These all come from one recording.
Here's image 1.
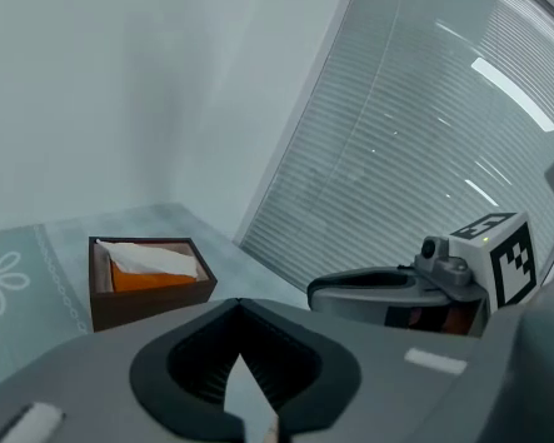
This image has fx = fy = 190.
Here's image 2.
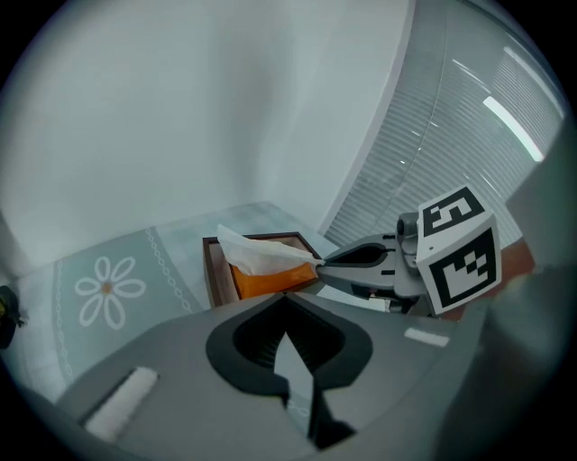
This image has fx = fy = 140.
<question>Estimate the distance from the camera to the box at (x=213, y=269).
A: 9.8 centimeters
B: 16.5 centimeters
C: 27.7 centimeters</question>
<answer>B</answer>
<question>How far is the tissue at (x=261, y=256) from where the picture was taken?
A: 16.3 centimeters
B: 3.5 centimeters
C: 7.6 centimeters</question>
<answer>A</answer>
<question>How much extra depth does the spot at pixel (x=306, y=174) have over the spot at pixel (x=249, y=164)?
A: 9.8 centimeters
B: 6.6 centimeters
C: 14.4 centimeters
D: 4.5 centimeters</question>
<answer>A</answer>
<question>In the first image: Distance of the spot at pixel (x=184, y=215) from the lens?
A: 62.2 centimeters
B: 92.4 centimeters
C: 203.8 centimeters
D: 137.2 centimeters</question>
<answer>A</answer>
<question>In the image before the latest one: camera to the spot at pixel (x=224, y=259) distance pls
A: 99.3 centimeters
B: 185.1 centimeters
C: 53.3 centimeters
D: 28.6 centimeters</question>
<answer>C</answer>
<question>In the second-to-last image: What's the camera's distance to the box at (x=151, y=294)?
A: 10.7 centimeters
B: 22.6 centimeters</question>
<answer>B</answer>
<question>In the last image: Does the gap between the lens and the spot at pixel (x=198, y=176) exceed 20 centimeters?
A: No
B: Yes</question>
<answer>B</answer>
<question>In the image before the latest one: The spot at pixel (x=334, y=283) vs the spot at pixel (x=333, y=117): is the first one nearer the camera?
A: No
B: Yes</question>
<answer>B</answer>
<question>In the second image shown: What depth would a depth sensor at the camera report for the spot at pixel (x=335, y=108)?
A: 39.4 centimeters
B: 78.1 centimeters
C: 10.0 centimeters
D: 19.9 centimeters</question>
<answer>A</answer>
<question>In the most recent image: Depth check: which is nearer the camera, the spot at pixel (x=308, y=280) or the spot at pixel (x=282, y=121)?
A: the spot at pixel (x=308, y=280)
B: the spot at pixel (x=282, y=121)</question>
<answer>A</answer>
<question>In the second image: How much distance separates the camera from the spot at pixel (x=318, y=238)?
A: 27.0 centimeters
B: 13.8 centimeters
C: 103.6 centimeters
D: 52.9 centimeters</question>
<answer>D</answer>
